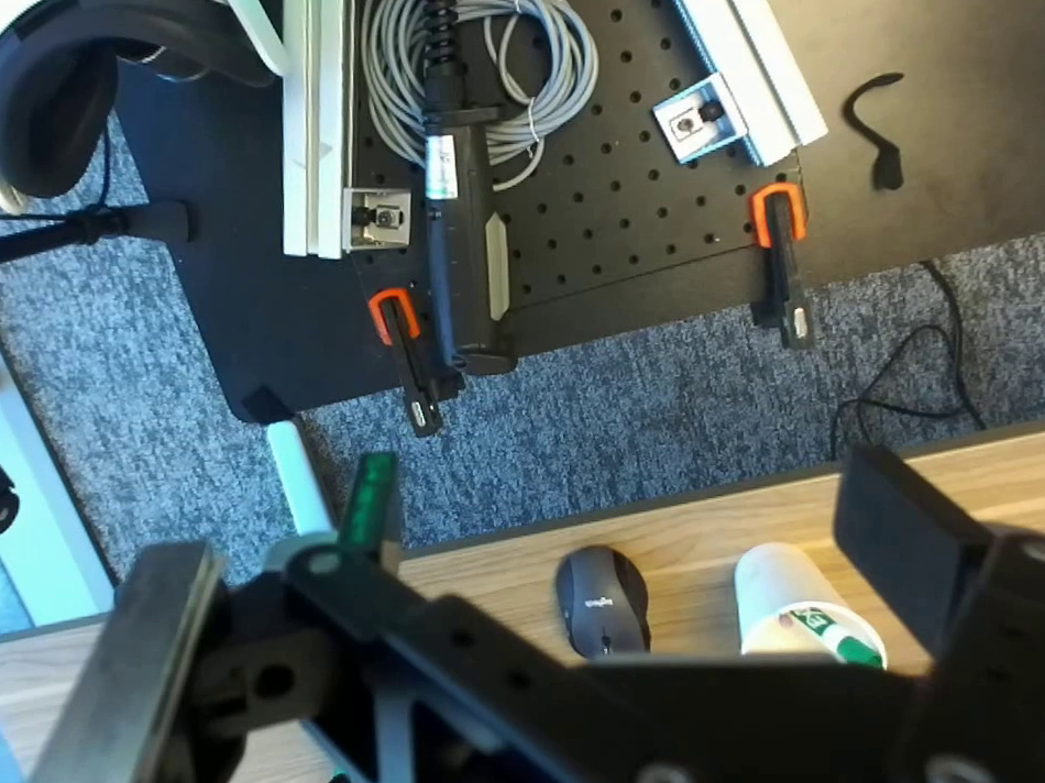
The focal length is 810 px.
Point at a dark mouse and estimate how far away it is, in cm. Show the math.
Pixel: (602, 592)
Edges: (559, 605), (647, 595)
Size in pixels = sqrt((647 - 559)**2 + (605 - 595)**2) = 89 px
Actual size ~ 6.9 cm
Depth = focal length * actual size / size in pixels = 810 * 6.9 / 89 = 62.8 cm
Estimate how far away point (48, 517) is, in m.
1.604
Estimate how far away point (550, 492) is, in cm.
146.7
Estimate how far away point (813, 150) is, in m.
0.522
